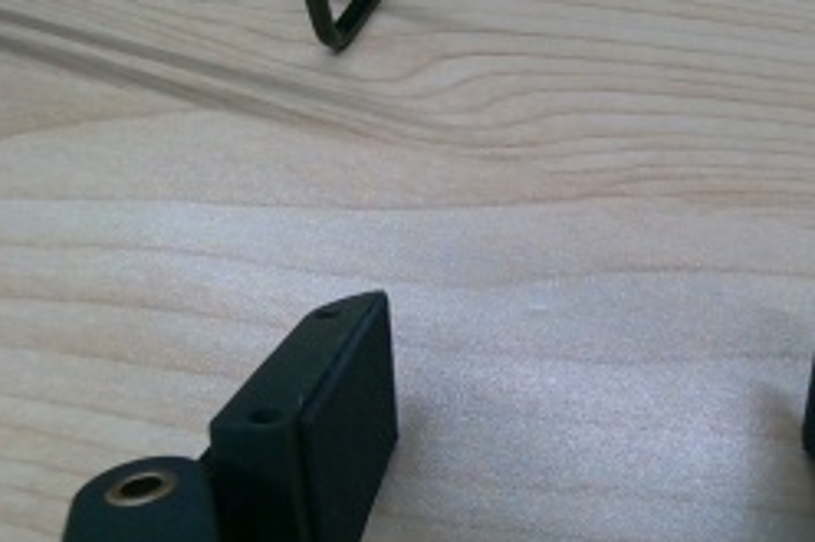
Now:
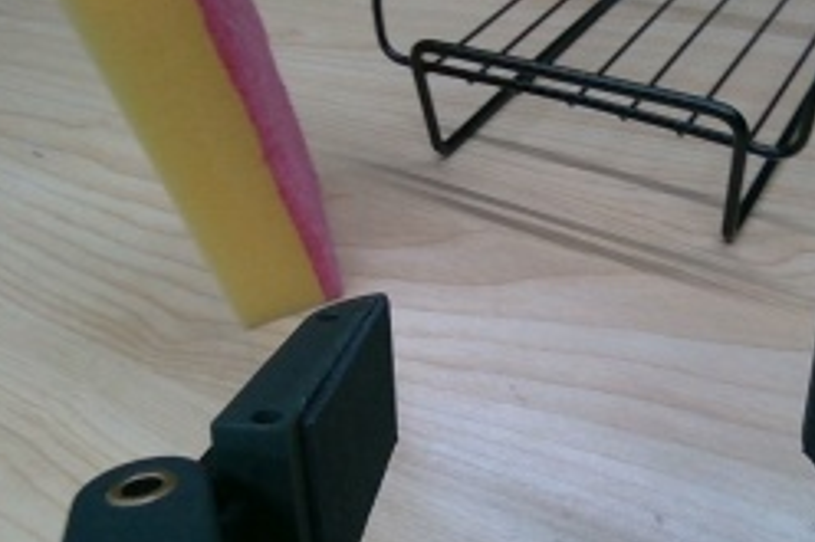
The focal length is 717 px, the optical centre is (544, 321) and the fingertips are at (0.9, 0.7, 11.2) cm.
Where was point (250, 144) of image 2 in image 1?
out of view
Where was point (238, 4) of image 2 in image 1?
out of view
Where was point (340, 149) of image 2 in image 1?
out of view
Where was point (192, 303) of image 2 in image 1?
out of view
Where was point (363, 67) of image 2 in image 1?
out of view
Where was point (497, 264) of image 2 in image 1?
out of view
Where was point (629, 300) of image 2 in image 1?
[175, 154]
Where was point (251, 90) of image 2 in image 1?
out of view
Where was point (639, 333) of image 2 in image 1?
[182, 203]
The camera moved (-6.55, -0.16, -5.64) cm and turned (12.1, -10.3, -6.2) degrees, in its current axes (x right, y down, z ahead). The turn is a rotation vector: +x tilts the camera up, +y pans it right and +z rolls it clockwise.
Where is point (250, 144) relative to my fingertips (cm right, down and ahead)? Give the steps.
In image 1: out of view, so can't triangulate
Estimated depth ≈ 16.9 cm
Right of the camera = (x − centre x) × depth / focal length = (250 − 544) × 16.9 / 717 = -6.9 cm
Down from the camera = (y − centre y) × depth / focal length = (144 − 321) × 16.9 / 717 = -4.2 cm
Offset = (right, down, depth) − fingertips = (-6.9, -4.2, 16.9) − (0.9, 0.7, 11.2) = (-7.8, -4.9, 5.7) cm
Is that point where the fingertips would close? no
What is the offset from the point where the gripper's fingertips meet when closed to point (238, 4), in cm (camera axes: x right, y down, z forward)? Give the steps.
In image 1: out of view, so can't triangulate
Estimated depth ≈ 15.8 cm
Right of the camera = (x − centre x) × depth / focal length = (238 − 544) × 15.8 / 717 = -6.7 cm
Down from the camera = (y − centre y) × depth / focal length = (4 − 321) × 15.8 / 717 = -7.0 cm
Offset = (right, down, depth) − fingertips = (-6.7, -7.0, 15.8) − (0.9, 0.7, 11.2) = (-7.6, -7.7, 4.6) cm
Is that point where the fingertips would close? no
